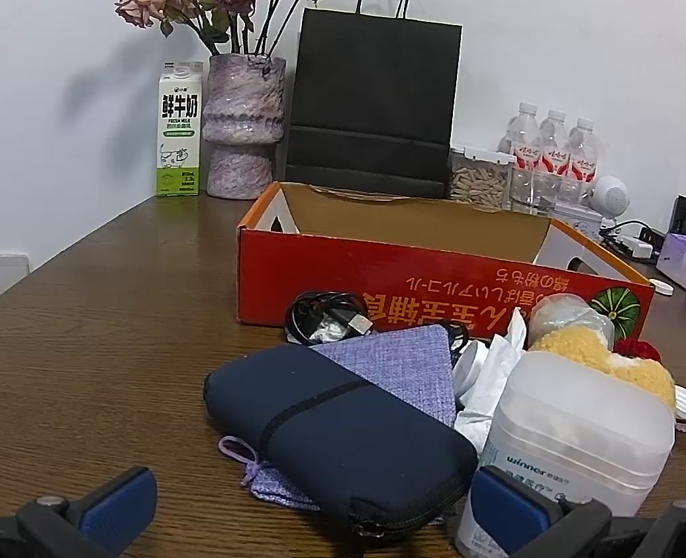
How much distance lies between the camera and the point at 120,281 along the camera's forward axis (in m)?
0.425

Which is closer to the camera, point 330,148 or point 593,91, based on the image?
point 330,148

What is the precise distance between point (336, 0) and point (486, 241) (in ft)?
1.783

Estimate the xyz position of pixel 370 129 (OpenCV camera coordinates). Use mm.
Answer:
(46, -243, 778)

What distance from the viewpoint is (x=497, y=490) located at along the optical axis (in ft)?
0.391

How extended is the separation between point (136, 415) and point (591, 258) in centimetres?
43.3

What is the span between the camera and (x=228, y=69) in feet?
2.403

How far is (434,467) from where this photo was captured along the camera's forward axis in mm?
184

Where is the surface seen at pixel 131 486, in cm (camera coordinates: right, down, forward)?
(-5.6, 5.4, 11.4)

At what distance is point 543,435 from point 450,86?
0.711 metres

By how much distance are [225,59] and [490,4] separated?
1.624 feet

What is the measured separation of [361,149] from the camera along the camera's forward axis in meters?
0.787

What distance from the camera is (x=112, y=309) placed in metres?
0.368

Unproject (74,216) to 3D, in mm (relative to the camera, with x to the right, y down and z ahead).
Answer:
(-560, -148, 930)

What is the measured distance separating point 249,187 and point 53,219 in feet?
1.559

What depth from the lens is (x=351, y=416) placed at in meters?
0.212

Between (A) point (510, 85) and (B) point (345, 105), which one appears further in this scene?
(A) point (510, 85)

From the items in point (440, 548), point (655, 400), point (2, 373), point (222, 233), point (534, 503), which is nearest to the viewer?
point (534, 503)

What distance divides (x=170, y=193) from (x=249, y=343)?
0.566m

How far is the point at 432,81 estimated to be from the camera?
749mm

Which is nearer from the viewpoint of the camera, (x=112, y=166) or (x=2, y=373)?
(x=2, y=373)

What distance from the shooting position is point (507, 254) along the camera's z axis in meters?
0.590

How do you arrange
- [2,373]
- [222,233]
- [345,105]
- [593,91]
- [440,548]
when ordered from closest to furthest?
[440,548], [2,373], [222,233], [345,105], [593,91]
